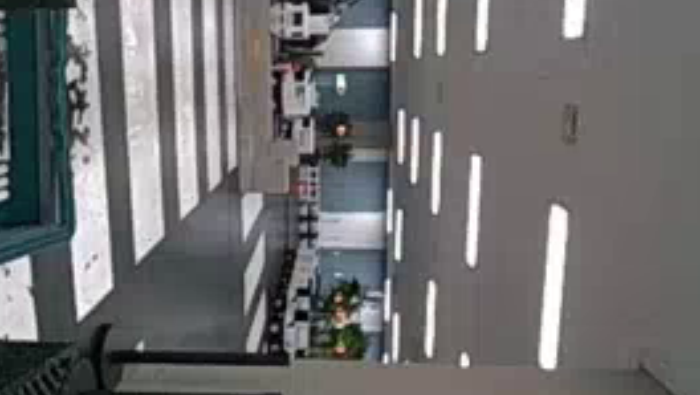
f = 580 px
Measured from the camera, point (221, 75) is 5.38 m away.
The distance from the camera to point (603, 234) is 3.60 m.
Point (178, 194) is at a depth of 3.96 m.
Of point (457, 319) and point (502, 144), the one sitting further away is point (457, 319).
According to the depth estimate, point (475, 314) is 6.51 m from the camera.
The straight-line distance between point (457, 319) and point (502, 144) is 2.60 m.
